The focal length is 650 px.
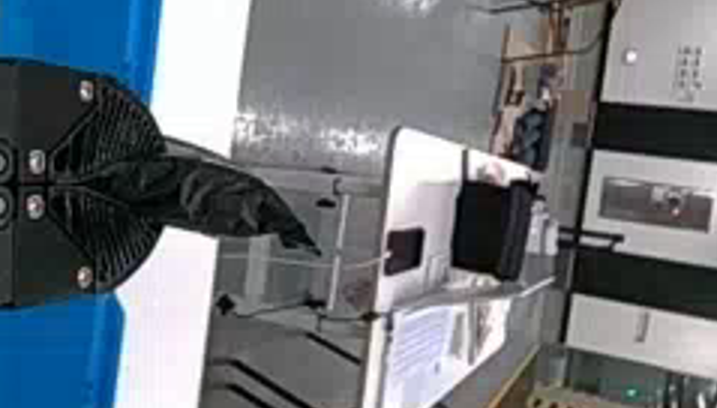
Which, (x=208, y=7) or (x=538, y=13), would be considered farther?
(x=538, y=13)

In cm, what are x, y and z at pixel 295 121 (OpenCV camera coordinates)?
(-20.7, -27.5, 215.1)

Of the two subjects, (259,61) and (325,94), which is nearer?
(259,61)

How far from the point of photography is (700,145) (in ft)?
26.893

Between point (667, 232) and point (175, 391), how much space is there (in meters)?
8.917

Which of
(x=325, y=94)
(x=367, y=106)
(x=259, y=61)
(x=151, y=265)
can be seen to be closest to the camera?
(x=151, y=265)

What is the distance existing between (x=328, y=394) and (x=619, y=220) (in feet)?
23.106

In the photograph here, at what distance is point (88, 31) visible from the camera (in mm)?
361

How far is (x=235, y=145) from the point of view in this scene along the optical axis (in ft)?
6.127

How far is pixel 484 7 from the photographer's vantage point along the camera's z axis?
3.847 meters

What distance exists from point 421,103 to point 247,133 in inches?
55.83

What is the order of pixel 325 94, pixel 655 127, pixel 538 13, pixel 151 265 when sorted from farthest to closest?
pixel 655 127 > pixel 538 13 > pixel 325 94 > pixel 151 265

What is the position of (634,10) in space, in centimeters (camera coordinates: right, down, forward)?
(358.7, -252.0, 826.2)

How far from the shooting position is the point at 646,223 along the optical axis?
8.506 m

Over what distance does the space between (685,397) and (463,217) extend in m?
8.538

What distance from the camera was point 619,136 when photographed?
8.534 metres

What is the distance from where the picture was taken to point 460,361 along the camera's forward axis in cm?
164.8

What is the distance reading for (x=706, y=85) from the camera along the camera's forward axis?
8122 mm

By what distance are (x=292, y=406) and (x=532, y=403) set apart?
5.856 meters

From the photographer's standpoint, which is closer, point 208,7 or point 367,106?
point 208,7

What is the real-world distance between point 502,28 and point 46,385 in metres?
4.227

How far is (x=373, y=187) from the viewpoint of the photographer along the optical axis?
1.264 m

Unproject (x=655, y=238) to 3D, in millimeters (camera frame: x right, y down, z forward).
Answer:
(3918, 452, 8486)
